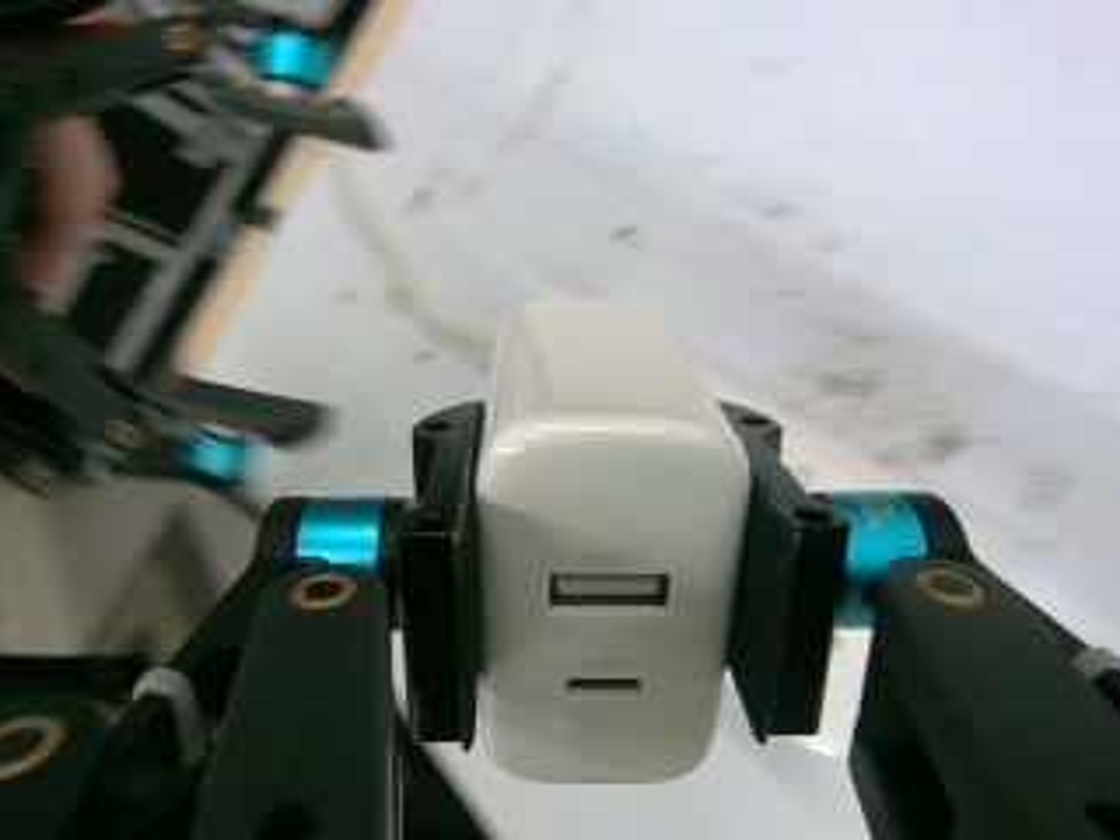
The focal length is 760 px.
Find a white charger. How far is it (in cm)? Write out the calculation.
Pixel: (610, 481)
Opposite edges: (481, 540), (740, 540)
Apparent size = 740 − 481 = 259 px
Real size ≈ 2.9 cm
Depth = focal length × real size ÷ apparent size = 760 × 2.9 ÷ 259 = 8.5 cm
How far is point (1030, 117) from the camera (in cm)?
27.7
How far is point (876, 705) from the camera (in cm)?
7.2
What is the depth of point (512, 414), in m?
0.085
